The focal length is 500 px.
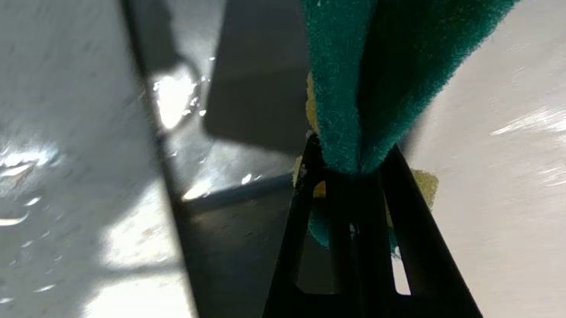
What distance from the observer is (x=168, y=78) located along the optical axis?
0.254 meters

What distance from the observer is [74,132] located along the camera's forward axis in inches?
9.35

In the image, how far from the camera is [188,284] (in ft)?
0.891

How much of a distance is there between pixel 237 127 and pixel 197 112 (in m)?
0.023

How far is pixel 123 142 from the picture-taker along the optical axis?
24.5 cm

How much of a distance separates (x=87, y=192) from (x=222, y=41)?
10.2cm

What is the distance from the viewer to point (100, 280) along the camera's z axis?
0.254 metres

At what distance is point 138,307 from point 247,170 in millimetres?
92

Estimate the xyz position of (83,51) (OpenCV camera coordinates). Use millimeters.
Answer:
(-92, -50, 233)

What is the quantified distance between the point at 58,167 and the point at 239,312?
0.128 metres

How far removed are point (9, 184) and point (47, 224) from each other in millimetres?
25

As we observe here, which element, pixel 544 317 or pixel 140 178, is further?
pixel 544 317

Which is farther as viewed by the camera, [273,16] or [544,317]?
[544,317]

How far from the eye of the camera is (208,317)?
0.918 ft

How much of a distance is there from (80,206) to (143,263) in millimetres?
43

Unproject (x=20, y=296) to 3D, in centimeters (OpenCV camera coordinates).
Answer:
(-12.6, 6.7, 24.3)

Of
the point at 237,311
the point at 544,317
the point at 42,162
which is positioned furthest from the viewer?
the point at 544,317

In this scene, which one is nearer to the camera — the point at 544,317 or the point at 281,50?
the point at 281,50

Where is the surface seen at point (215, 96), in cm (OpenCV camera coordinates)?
(-3.5, -3.3, 26.4)

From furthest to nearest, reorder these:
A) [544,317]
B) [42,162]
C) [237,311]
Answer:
[544,317] → [237,311] → [42,162]

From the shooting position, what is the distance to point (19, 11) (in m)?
0.222

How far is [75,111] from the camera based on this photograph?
236 mm

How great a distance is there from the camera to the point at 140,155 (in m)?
0.249
